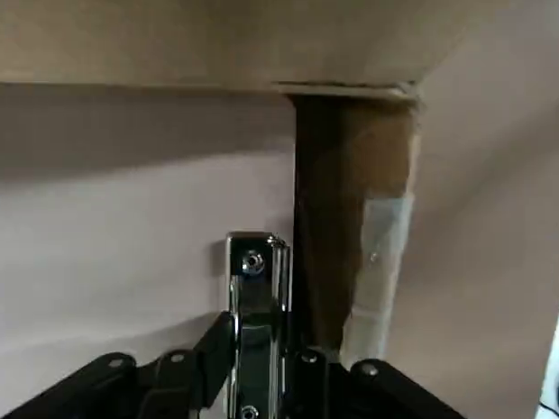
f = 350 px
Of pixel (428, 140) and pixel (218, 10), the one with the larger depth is pixel (428, 140).
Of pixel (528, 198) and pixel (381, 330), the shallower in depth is pixel (381, 330).
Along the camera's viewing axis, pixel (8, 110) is 14 centimeters out.
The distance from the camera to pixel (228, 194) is 16 centimeters.
